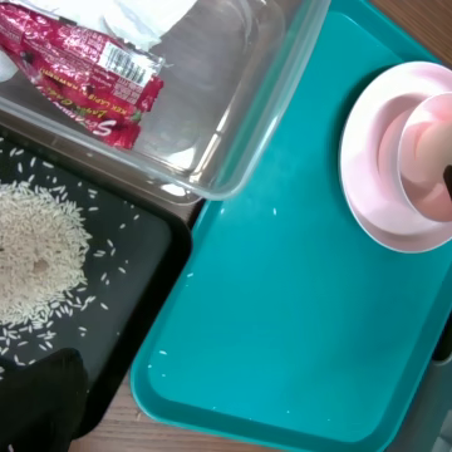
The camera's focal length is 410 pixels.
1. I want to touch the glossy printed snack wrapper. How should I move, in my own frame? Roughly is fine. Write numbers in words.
thirteen centimetres to the left, four centimetres up, twenty-two centimetres forward
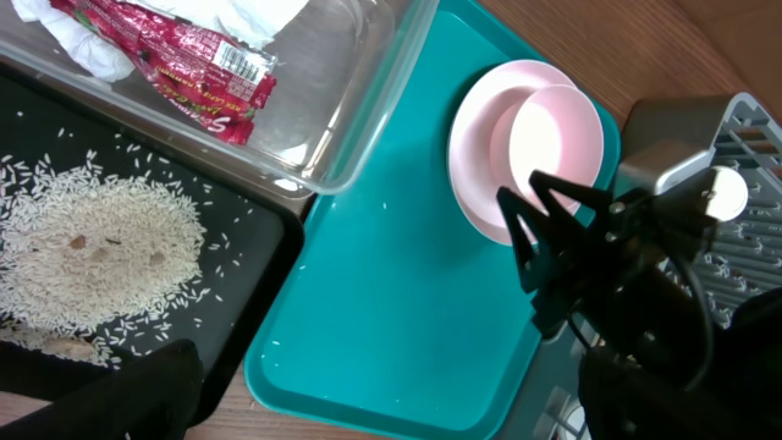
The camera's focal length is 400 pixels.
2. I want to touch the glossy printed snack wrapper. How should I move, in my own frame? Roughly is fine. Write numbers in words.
thirteen centimetres to the left, four centimetres up, twenty-two centimetres forward
